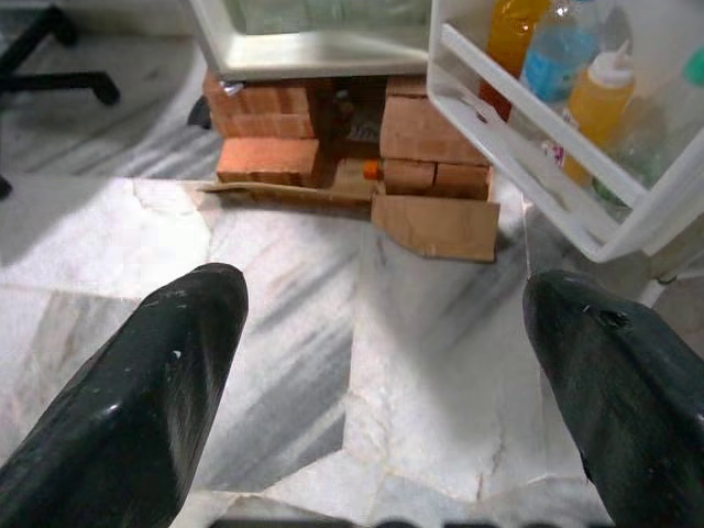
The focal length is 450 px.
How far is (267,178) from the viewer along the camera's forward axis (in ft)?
2.874

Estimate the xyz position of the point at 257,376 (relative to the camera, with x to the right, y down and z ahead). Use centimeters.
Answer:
(-16.7, 19.4, 76.5)

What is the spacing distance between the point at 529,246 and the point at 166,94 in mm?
896

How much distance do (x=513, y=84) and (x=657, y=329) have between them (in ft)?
1.521

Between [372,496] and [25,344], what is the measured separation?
27.22 inches

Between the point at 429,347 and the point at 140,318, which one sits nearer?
the point at 140,318

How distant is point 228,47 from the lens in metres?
0.759

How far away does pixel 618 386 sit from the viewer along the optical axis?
67 mm

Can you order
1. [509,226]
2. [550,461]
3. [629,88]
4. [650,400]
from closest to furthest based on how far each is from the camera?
[650,400]
[629,88]
[550,461]
[509,226]

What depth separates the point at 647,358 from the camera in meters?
0.063

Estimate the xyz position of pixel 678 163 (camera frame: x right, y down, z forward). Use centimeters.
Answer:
(25.8, -8.0, 35.6)

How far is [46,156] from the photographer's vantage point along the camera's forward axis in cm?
101.4

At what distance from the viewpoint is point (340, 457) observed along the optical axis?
27.54 inches

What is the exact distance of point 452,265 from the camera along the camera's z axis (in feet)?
2.705

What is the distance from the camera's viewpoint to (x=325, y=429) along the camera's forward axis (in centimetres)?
71.9

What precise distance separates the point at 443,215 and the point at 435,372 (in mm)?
276

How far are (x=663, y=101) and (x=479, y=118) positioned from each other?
0.222 m

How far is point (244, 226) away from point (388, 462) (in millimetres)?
513

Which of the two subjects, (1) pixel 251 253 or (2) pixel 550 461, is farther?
(1) pixel 251 253

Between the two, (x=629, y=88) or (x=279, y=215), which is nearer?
(x=629, y=88)

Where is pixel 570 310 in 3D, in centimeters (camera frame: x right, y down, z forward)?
(3.8, 0.8, 8.0)

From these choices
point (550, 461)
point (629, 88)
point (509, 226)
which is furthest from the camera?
point (509, 226)

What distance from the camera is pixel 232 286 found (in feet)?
0.303
